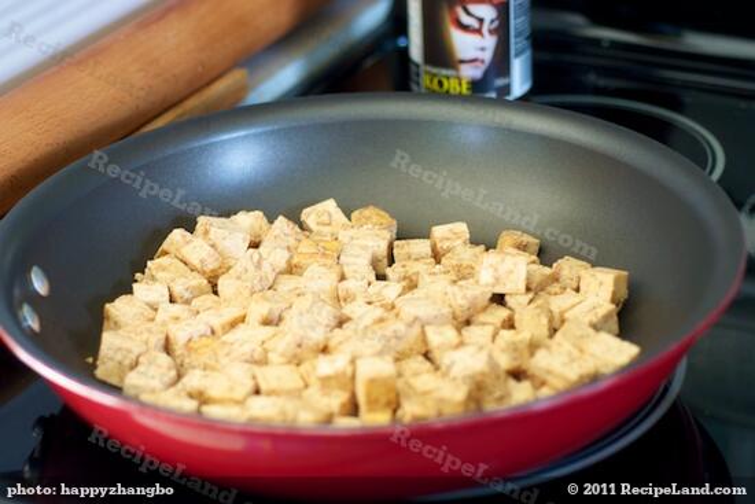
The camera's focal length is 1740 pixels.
The length of the cubed tofu at <599, 346> is about 0.027 metres.
The true width of the browned tofu cube at <560, 365> is 0.017 metres.
The cubed tofu at <599, 346> sits 0.603 metres from the camera.
